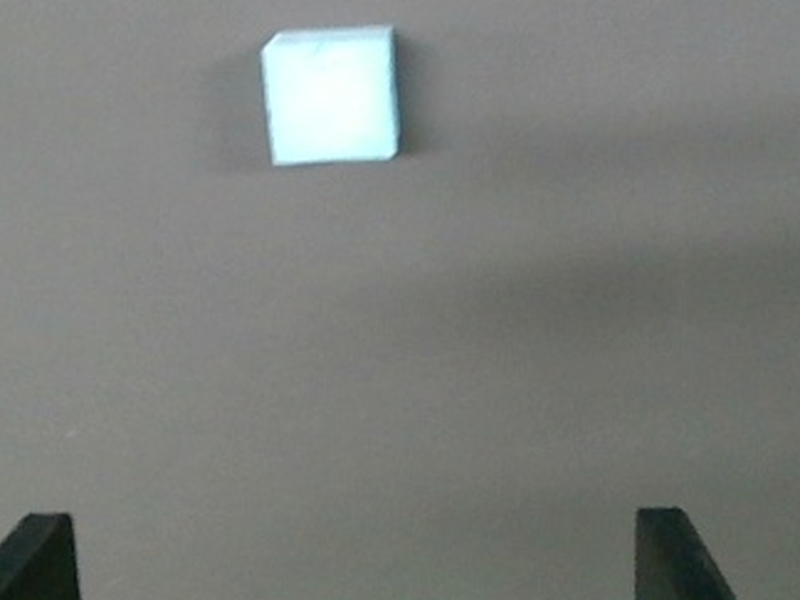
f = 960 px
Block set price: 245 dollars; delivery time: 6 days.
What is the lateral distance, with direction, from the gripper tips to the blue block seen at (332, 97)? Report lengths in cm. Roughly is fine. Answer in JSON. Positive means right.
Answer: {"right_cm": -3}
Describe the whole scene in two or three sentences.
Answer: A pale blue block sits on a plain grey surface, with soft shadows around it. Two dark gripper fingers show at the bottom corners of the view, and nothing is held between them.
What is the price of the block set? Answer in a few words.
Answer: 245 dollars
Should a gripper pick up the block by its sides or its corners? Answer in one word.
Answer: Sides
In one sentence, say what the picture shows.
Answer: The picture shows a light blue block on a grey surface, seen from above a gripper with two dark fingers.
